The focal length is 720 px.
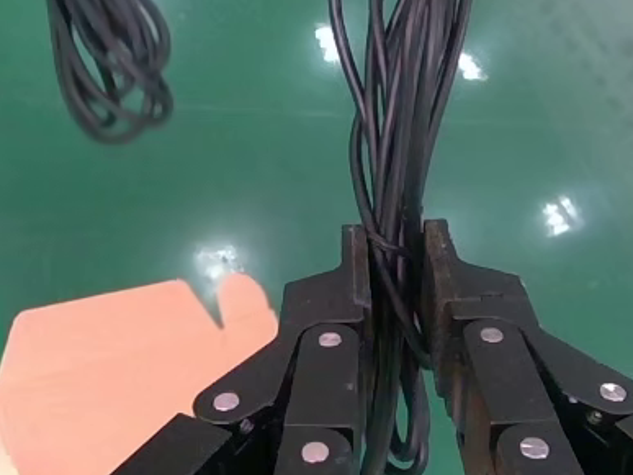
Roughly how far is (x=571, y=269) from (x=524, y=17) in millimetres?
614

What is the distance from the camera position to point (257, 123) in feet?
2.800

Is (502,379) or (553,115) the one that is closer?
(502,379)

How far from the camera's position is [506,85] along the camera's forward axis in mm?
1195

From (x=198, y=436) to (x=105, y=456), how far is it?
1.428 feet

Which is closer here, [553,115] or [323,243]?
[323,243]

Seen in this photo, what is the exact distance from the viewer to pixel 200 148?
77.7 cm

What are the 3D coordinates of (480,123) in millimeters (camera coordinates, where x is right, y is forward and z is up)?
(252, 1086, 174)

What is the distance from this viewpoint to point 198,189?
74.8 centimetres

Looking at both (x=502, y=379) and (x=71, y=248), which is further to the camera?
(x=71, y=248)

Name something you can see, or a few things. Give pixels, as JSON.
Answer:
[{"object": "bundled cord", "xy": [398, 84]}]

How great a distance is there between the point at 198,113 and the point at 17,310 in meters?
0.320

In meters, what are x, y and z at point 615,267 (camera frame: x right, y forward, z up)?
(0.458, 1.068, -0.047)

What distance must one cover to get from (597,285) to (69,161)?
738 mm

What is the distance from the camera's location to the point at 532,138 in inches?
45.12

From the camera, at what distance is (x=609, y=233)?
110.8 cm

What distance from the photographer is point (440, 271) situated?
133 mm

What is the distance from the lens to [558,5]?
4.946ft
